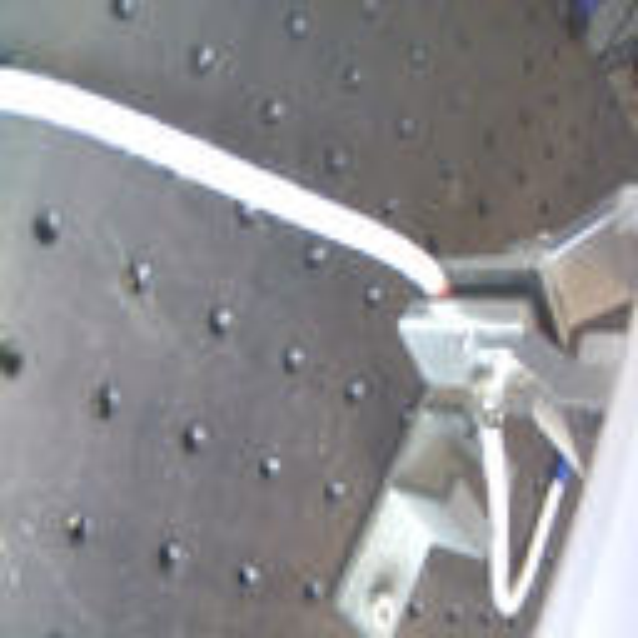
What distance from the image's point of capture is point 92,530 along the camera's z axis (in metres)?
0.115

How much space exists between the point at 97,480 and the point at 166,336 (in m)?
0.032

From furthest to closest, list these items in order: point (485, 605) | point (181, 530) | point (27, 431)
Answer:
1. point (485, 605)
2. point (181, 530)
3. point (27, 431)

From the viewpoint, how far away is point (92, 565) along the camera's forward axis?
0.374 ft

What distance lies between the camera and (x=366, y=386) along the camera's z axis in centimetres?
16.6

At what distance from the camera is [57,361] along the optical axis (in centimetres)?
11.1

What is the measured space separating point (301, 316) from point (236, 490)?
0.042 metres

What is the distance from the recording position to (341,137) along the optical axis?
162 millimetres

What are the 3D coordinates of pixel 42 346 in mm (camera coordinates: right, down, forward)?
(-62, 5, 109)

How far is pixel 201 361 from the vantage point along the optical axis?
0.133 meters

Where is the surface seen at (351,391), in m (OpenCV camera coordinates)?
(0.012, 0.017, 0.164)

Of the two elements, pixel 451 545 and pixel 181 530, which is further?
pixel 451 545

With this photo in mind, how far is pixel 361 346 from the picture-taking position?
16.5 centimetres

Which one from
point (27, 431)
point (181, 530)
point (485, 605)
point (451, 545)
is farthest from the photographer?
point (485, 605)

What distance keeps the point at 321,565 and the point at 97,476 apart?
72 mm

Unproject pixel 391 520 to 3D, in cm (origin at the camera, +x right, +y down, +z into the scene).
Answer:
(2.6, 5.1, 16.8)

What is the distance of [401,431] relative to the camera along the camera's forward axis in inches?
6.90

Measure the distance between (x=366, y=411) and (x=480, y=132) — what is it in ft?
0.344

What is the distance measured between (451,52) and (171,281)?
0.136 meters

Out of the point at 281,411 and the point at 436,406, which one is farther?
the point at 436,406

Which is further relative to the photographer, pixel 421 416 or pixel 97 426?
pixel 421 416

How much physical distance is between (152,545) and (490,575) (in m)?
0.144

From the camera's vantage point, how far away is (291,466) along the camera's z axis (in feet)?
0.488
